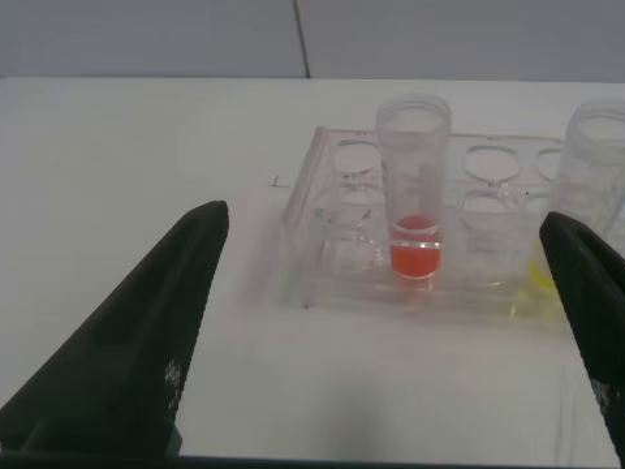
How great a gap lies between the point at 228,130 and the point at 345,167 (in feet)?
0.648

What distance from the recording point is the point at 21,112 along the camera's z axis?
1.553ft

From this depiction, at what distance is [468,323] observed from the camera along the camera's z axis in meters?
0.234

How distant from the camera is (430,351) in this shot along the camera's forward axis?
22.8 cm

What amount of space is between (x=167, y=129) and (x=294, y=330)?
256 millimetres

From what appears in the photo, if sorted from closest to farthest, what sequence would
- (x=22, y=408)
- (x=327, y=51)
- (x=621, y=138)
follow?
(x=22, y=408) → (x=621, y=138) → (x=327, y=51)

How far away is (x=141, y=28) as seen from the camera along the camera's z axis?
43.9 centimetres

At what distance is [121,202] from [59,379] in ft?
1.001

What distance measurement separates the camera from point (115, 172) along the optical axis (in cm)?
37.9

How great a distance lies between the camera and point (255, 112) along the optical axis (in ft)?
1.334

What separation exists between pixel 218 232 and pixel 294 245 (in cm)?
17.8

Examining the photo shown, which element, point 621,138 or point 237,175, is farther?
point 237,175

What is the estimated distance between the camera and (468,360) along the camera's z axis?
0.220m

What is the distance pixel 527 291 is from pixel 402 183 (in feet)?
0.343

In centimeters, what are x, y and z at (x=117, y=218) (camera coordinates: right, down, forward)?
(-14.9, -1.2, 33.9)

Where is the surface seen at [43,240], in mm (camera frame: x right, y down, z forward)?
(-203, 5, 337)

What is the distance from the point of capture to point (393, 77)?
15.97 inches

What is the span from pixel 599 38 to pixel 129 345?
41.3 cm

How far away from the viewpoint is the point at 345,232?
8.55 inches

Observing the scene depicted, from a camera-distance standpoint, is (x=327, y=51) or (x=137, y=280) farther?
(x=327, y=51)

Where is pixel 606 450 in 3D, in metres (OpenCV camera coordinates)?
(0.136, 0.100, 0.182)

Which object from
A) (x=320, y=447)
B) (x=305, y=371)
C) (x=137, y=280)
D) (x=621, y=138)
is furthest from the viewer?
(x=305, y=371)

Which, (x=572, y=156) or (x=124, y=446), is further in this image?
(x=572, y=156)
